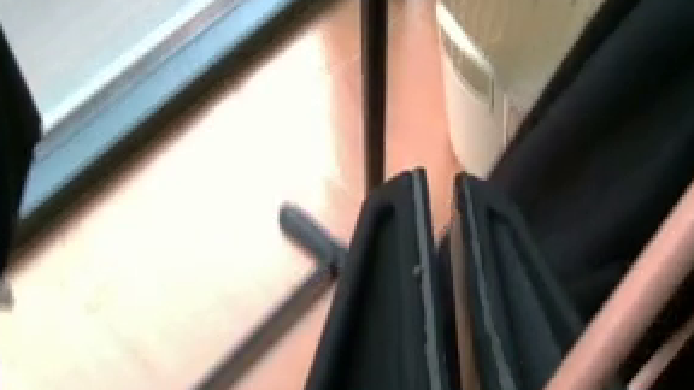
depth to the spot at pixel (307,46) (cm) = 144
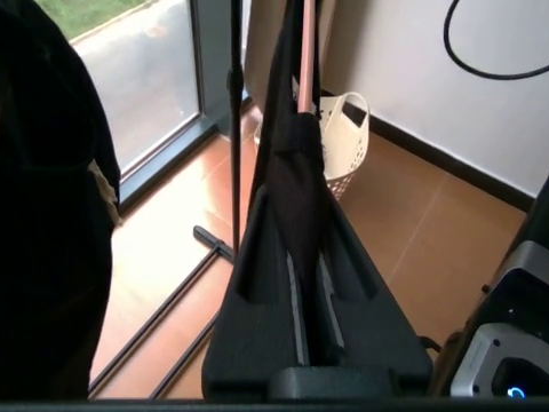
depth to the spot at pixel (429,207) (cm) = 156
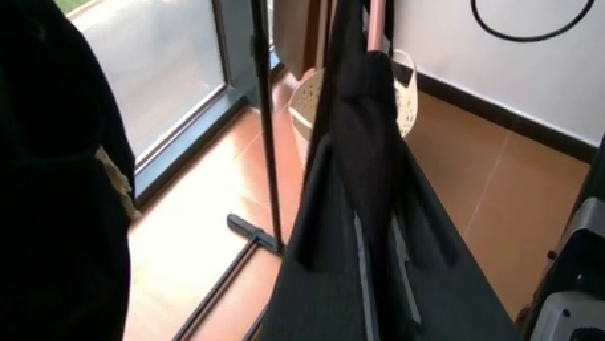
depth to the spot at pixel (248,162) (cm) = 158
